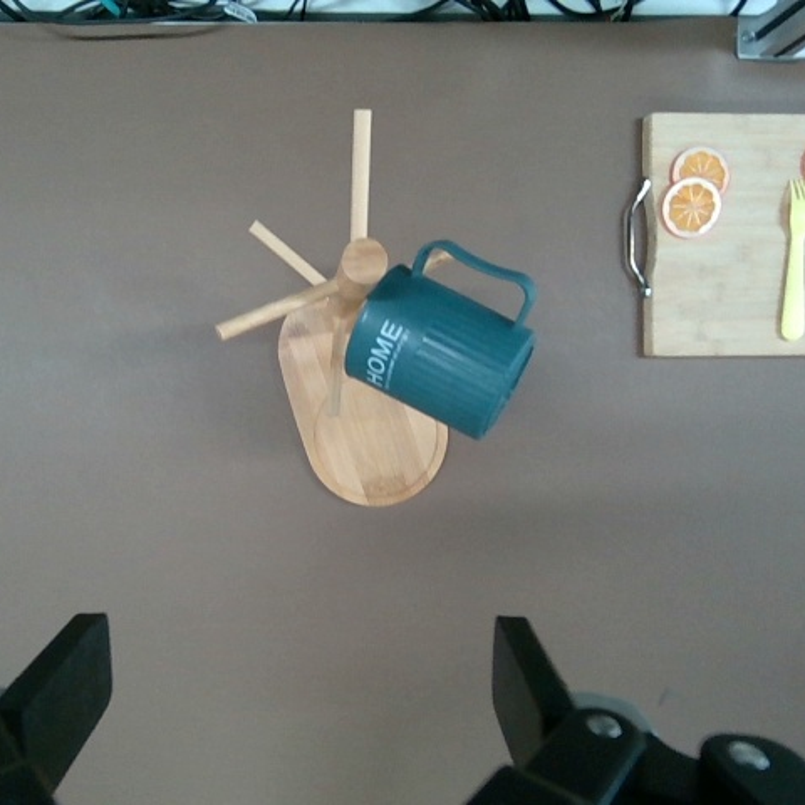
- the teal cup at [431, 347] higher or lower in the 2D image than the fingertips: higher
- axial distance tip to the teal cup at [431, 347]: 22.6 cm
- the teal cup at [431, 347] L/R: right
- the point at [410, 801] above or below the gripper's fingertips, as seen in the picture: below
